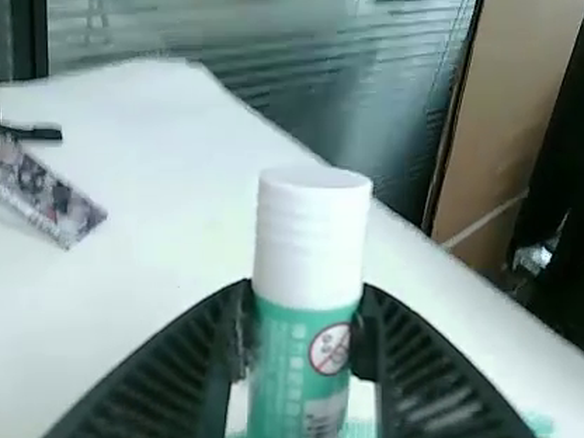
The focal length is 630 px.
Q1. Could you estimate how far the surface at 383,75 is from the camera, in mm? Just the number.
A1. 1019

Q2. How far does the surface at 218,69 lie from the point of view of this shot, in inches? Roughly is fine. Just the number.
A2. 32

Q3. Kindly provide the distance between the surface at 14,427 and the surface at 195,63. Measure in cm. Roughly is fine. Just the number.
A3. 53

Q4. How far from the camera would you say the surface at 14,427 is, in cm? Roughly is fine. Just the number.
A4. 36

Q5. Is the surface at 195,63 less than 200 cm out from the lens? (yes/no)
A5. yes

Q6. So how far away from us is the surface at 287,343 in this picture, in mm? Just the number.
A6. 127

